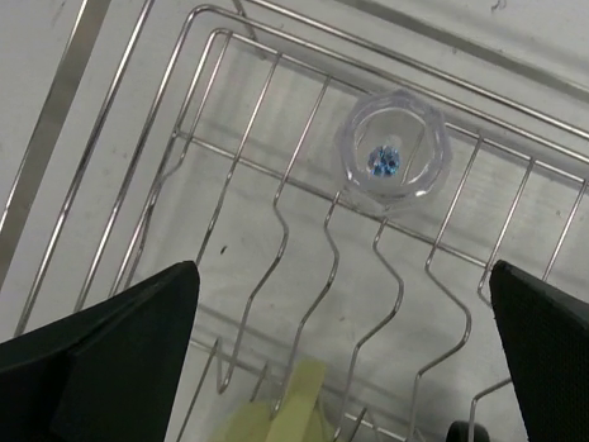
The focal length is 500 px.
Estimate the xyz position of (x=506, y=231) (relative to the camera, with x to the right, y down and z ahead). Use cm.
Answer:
(12.4, 0.6, 28.2)

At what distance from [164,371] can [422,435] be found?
0.227 m

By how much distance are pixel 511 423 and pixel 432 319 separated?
7.9cm

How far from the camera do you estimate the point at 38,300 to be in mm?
346

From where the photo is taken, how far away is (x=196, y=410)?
1.085ft

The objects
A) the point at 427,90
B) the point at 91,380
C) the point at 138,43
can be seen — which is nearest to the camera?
the point at 91,380

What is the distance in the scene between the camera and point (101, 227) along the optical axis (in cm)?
33.3

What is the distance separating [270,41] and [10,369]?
0.848 ft

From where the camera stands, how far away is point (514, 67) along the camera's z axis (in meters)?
0.180

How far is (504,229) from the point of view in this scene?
280mm

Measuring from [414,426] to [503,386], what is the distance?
0.059m

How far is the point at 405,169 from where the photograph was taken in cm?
20.0

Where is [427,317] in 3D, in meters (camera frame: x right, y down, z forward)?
(0.080, 0.058, 0.297)

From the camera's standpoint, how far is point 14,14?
330 millimetres

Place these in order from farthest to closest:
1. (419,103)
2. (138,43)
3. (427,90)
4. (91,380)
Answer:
(138,43) → (427,90) → (419,103) → (91,380)

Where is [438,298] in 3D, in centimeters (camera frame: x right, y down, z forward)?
(8.7, 4.6, 29.4)

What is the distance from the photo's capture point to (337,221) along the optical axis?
302mm

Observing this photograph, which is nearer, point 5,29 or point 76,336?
point 76,336

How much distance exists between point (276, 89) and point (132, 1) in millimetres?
108

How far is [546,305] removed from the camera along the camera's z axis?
10.4 centimetres

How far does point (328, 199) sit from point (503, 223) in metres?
0.104

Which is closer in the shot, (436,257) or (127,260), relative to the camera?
(436,257)
